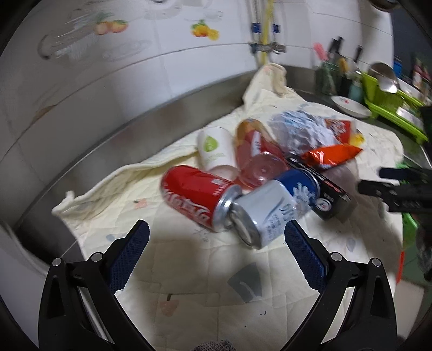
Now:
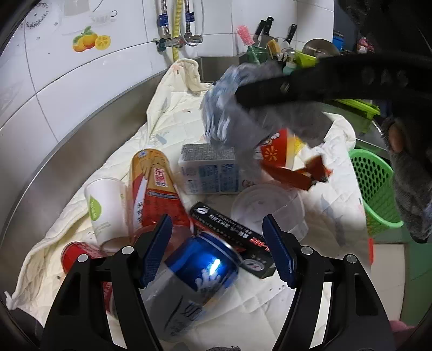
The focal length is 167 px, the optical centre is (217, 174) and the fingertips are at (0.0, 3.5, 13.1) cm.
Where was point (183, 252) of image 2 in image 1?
[284, 174]
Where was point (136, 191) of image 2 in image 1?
[251, 136]
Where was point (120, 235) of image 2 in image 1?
[230, 164]
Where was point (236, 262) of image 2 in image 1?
[316, 192]
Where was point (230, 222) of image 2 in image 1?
[312, 170]
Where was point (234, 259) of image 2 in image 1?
[317, 187]
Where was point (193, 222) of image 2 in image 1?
[287, 166]
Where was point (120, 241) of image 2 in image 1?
[230, 169]
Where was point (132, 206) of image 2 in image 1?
[244, 146]
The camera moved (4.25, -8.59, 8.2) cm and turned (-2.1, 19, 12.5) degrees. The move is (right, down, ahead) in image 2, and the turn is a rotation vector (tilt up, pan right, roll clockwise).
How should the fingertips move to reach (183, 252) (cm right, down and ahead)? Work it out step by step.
In image 1: (284, 174)
Lens distortion: too large to triangulate
Estimated depth ≈ 13.0 cm
Right of the camera ≈ -2.9 cm
Down from the camera ≈ 6.6 cm
From the fingertips = (right, down, depth) - fingertips = (-2.9, 6.6, 13.0) - (0.0, 3.5, 13.1) = (-2.9, 3.1, -0.1) cm
Between the fingers? no
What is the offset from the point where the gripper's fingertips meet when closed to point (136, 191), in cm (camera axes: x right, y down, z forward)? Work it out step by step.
In image 1: (251, 136)
Lens distortion: small
With the camera's turn undone = (251, 136) rotated by (2.1, -19, -12.5) degrees = (186, 129)
Disparity in y = 129 - 191 = -62 px
Pixels from centre = 129 - 174 = -45 px
Depth = (focal length × move down - pixels from centre × move ahead) / disparity = (167 × (-8.59) - (-45) × 8.2) / (-62) = (-1434.53 - (-369)) / (-62) = -1065.53 / (-62) = 17.2 cm
Right of the camera ≈ -9.1 cm
Down from the camera ≈ 1.9 cm
From the fingertips = (right, down, depth) - fingertips = (-9.1, 1.9, 17.2) - (0.0, 3.5, 13.1) = (-9.1, -1.6, 4.1) cm
Between the fingers? no
